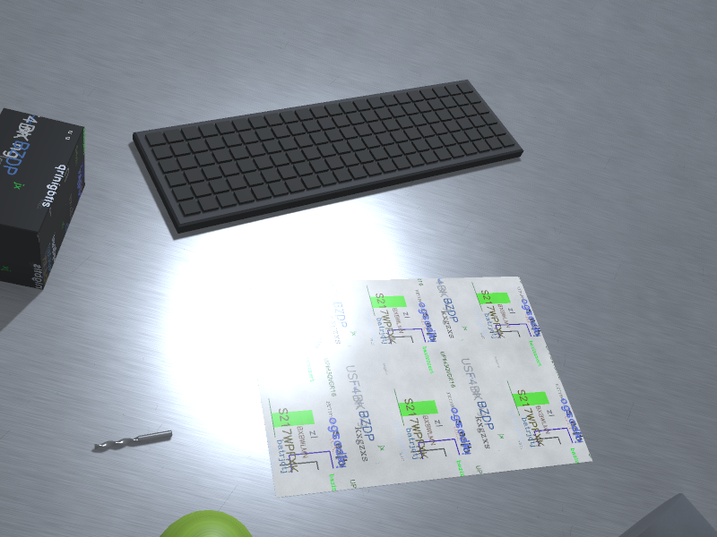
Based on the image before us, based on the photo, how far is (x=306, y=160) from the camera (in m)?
0.86

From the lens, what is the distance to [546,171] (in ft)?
3.19

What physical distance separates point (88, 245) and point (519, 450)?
0.43 m

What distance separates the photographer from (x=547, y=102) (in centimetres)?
105.8

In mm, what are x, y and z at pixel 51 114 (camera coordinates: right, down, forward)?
(-314, -158, 821)

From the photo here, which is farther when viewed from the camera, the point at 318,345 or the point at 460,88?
the point at 460,88

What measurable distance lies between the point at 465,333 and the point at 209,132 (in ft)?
1.11

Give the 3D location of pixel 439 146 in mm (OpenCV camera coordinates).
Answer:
(93, -141, 922)

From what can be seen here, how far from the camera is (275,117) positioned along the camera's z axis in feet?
2.88

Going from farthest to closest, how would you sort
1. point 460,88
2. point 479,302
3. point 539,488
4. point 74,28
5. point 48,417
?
point 460,88 → point 74,28 → point 479,302 → point 539,488 → point 48,417

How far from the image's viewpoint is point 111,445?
62.6 cm

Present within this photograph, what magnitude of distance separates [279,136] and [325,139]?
0.05m

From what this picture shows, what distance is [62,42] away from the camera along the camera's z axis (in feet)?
2.92

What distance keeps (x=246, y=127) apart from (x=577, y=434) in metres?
0.46

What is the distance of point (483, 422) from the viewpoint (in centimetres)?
73.0

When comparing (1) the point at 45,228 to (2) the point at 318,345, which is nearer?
(1) the point at 45,228

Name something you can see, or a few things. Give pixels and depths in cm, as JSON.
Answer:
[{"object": "box", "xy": [37, 192], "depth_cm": 65.8}]

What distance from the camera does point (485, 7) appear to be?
1.16m
